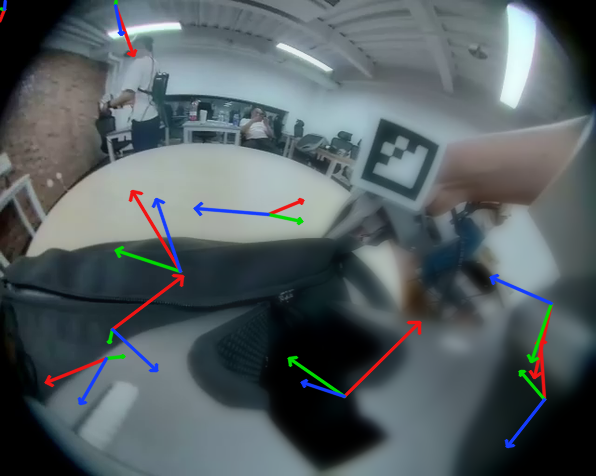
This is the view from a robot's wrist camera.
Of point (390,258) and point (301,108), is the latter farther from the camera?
yes
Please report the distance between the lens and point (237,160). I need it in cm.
~48.4 cm
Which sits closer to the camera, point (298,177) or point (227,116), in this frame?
point (298,177)
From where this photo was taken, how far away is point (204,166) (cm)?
~37.4 cm
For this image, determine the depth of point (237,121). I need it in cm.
~155.1 cm
